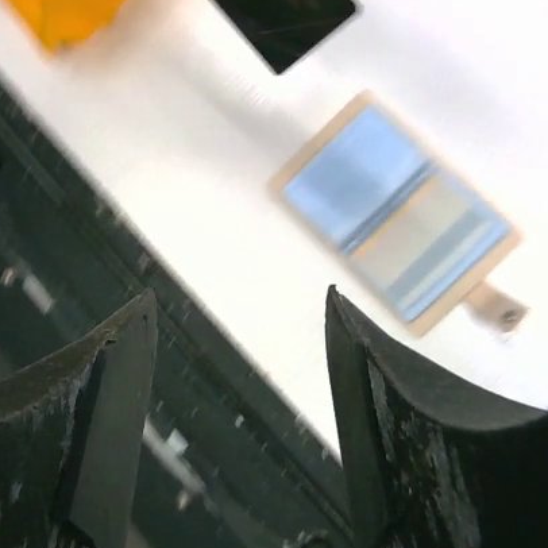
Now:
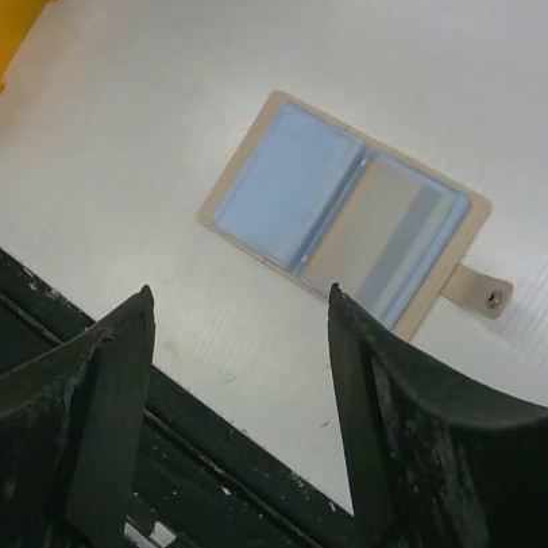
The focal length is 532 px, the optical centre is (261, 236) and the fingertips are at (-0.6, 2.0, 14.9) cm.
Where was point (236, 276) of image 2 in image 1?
[291, 244]
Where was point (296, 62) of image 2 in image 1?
[389, 70]
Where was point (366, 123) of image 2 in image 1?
[437, 138]
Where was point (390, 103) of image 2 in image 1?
[462, 128]
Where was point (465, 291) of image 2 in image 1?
[486, 303]
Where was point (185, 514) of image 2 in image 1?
[200, 429]
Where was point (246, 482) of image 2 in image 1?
[257, 415]
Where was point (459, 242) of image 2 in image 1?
[489, 261]
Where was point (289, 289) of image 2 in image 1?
[335, 266]
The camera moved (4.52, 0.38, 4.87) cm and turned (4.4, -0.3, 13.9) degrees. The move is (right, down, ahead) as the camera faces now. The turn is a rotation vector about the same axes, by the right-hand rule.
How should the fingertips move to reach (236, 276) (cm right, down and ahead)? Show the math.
Match in image 1: (291, 244)
Lens distortion: small
Corrected for the turn = (291, 244) rotated by (-4.4, 0.3, -13.9) degrees = (300, 277)
Shift in x = 300 − 236 = 64 px
Pixels from centre = 300 − 261 = 39 px
Depth = (focal length × move right − pixels from centre × move ahead) / shift = (532 × 4.52 − 39 × 4.87) / 64 = (2404.64 − 189.93) / 64 = 2214.71 / 64 = 34.6 cm
Right of the camera = (x − centre x) × depth / focal length = (236 − 261) × 34.6 / 532 = -1.6 cm
Down from the camera = (y − centre y) × depth / focal length = (276 − 236) × 34.6 / 532 = 2.6 cm
From the fingertips = (right, down, depth) − fingertips = (-1.6, 2.6, 34.6) − (-0.6, 2.0, 14.9) = (-1.0, 0.6, 19.7) cm
Would closing now pinch that exact spot? no
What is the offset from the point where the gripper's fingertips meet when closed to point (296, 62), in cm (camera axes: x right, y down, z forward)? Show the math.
Match in image 1: (389, 70)
Lens distortion: small
Corrected for the turn = (389, 70) rotated by (-4.4, 0.3, -13.9) degrees = (351, 88)
Shift in x = 351 − 296 = 55 px
Pixels from centre = 351 − 261 = 90 px
Depth = (focal length × move right − pixels from centre × move ahead) / shift = (532 × 4.52 − 90 × 4.87) / 55 = (2404.64 − 438.3) / 55 = 1966.34 / 55 = 35.8 cm
Right of the camera = (x − centre x) × depth / focal length = (296 − 261) × 35.8 / 532 = 2.4 cm
Down from the camera = (y − centre y) × depth / focal length = (62 − 236) × 35.8 / 532 = -11.7 cm
From the fingertips = (right, down, depth) − fingertips = (2.4, -11.7, 35.8) − (-0.6, 2.0, 14.9) = (3.0, -13.7, 20.9) cm
Would closing now pinch that exact spot? no
